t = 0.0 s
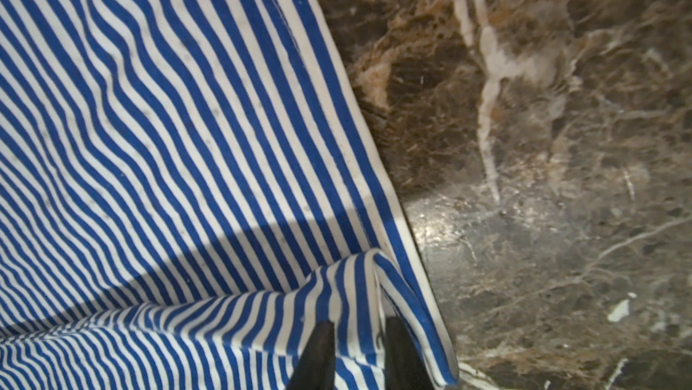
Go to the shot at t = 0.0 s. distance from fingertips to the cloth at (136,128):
0.12 meters
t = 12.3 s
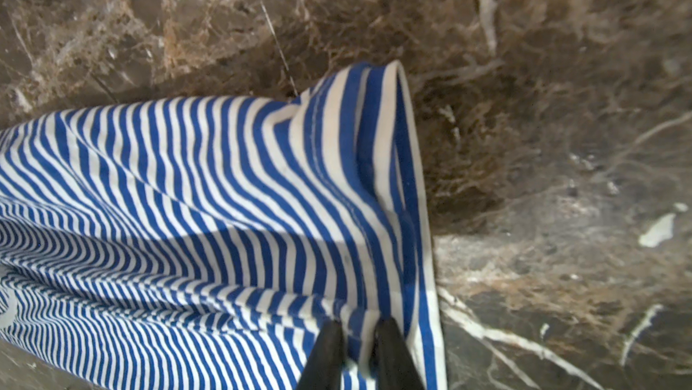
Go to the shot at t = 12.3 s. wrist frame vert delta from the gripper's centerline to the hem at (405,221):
0.02 meters up
